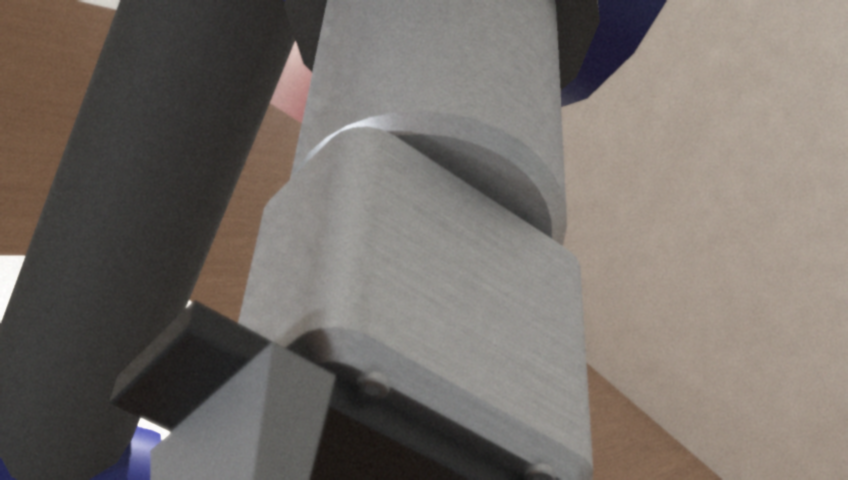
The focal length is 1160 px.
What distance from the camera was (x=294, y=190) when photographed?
21.1 centimetres

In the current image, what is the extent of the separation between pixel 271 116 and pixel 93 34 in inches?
36.67

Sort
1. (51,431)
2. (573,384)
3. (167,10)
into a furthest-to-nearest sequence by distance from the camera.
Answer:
(51,431)
(167,10)
(573,384)

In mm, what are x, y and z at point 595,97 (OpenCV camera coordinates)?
(637, -529, 4318)

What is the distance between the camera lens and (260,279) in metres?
0.20

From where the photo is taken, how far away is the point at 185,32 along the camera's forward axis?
0.48 m

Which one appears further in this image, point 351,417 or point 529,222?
point 529,222

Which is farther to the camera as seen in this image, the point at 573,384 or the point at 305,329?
the point at 573,384

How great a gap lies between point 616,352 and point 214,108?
3.63m

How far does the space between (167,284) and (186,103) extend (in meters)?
0.09

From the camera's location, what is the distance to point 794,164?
361.5 centimetres

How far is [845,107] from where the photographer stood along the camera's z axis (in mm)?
3514

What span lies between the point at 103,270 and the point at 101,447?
91 mm

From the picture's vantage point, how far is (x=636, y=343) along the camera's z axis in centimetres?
396.4

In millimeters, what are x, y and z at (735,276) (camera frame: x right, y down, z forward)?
(993, 116, 3707)

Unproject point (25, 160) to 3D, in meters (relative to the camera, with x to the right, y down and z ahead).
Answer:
(-1.215, -0.242, 3.545)

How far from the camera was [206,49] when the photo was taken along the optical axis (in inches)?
19.21

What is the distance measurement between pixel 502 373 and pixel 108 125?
1.148 ft

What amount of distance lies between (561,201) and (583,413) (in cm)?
4.6

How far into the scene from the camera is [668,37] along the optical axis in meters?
4.10

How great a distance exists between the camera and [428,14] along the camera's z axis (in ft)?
0.77

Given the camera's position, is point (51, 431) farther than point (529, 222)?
Yes

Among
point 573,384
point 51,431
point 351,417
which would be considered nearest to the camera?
point 351,417
